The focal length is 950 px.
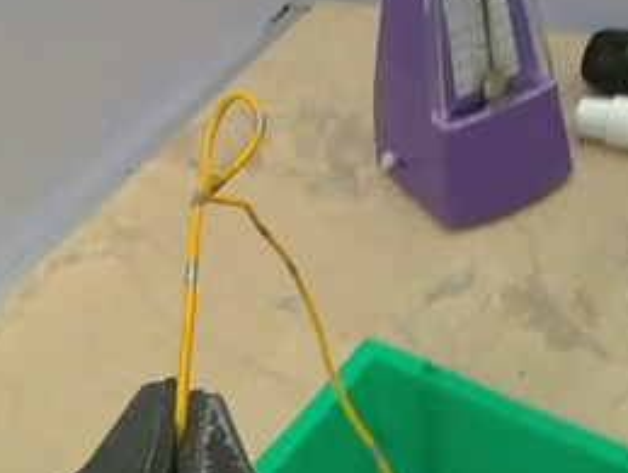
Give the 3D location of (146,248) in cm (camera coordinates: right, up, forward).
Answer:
(-11.1, -0.8, 61.8)

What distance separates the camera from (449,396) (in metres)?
0.39

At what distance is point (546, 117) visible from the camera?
574 millimetres

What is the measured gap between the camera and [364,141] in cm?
67.5

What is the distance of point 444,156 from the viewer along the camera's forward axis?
56.1 cm

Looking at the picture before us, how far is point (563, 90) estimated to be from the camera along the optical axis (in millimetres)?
685

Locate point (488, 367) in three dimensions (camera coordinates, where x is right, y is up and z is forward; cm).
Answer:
(9.1, -6.9, 50.4)

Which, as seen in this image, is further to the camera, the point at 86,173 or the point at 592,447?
the point at 86,173

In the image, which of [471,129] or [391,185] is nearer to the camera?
[471,129]

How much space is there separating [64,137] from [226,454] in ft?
1.93

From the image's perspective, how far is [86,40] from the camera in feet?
2.19

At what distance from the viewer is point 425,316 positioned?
1.766ft

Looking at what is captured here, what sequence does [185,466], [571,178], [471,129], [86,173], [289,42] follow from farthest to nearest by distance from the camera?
[289,42] > [86,173] > [571,178] > [471,129] > [185,466]

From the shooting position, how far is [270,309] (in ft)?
1.83

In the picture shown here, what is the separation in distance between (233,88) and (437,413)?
0.42 meters

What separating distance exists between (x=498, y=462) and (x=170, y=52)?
467mm

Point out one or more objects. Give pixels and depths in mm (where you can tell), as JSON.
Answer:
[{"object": "thin yellow-orange cable", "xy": [197, 219]}, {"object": "purple metronome", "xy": [474, 37], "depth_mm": 546}]
